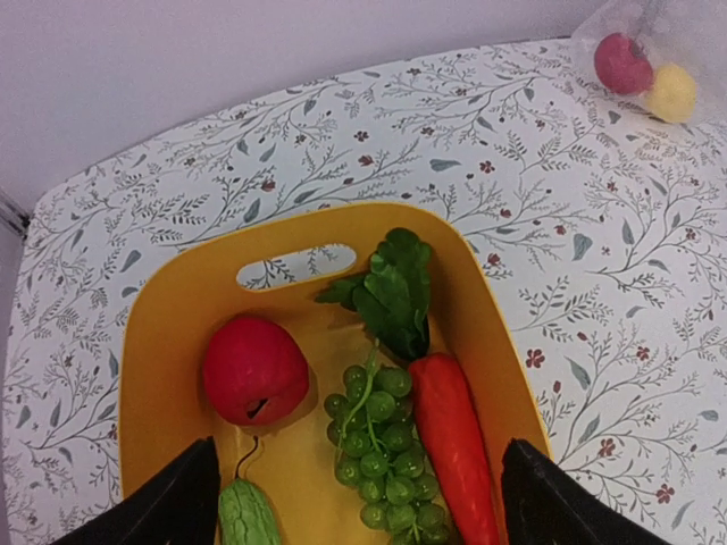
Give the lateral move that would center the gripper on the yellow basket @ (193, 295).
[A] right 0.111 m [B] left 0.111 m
B
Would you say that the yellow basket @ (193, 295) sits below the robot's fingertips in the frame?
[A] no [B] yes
A
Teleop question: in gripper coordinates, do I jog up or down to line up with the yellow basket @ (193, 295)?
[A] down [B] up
A
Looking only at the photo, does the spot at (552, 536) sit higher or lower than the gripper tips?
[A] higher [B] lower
B
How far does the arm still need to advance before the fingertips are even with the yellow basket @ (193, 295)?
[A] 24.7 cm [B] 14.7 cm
B
